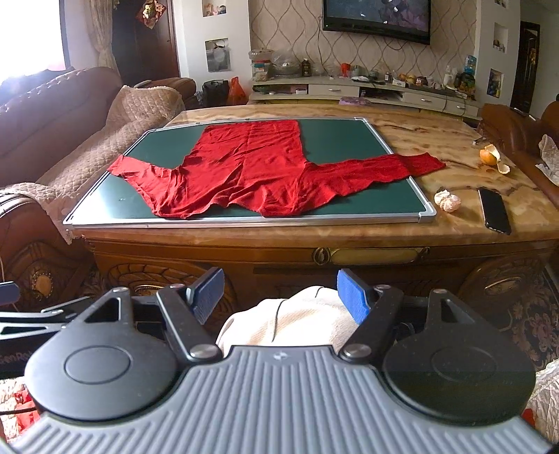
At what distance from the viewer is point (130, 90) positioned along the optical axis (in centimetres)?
151.1

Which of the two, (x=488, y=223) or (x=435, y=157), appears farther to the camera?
(x=435, y=157)

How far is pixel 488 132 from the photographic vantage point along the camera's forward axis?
1.441m

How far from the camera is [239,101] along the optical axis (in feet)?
7.730

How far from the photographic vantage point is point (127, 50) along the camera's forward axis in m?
2.291

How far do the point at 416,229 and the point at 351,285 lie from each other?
0.431m

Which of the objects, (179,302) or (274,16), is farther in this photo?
(274,16)

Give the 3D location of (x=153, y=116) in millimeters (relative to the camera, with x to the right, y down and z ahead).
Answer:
(-840, -634, 1462)

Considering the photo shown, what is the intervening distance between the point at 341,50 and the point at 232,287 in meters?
2.512

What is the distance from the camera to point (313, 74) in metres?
2.318

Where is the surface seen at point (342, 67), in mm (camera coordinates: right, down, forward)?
(589, -1457, 2250)

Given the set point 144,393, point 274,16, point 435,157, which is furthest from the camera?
point 274,16

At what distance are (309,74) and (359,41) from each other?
0.648m

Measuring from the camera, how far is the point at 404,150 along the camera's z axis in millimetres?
751

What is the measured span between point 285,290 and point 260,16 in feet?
8.414

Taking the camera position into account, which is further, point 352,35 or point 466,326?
point 352,35

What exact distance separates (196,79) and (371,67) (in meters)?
1.843

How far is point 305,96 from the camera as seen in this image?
2241mm

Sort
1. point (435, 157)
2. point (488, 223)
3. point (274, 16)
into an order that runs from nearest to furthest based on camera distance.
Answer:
point (488, 223), point (435, 157), point (274, 16)

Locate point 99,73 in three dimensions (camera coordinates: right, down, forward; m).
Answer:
(-1.459, -1.121, 1.450)

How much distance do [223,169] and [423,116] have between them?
3.311ft

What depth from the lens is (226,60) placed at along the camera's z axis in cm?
226.7

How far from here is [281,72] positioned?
2.232 m
